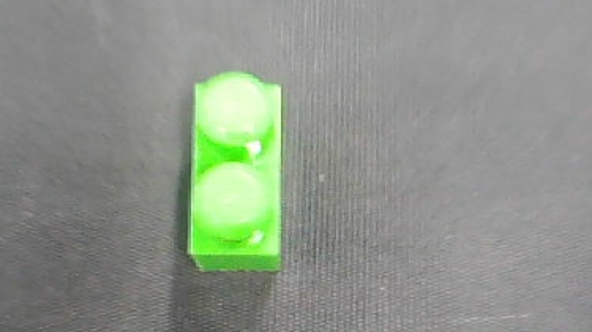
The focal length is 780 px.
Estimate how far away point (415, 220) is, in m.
0.29
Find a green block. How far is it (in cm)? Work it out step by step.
Pixel: (237, 106)
Edges: (191, 170), (280, 170)
Apparent size = 280 − 191 = 89 px
True size ≈ 2.9 cm
Depth = focal length × true size ÷ apparent size = 780 × 2.9 ÷ 89 = 25.4 cm
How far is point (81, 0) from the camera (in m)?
0.31
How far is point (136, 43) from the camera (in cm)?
30.6
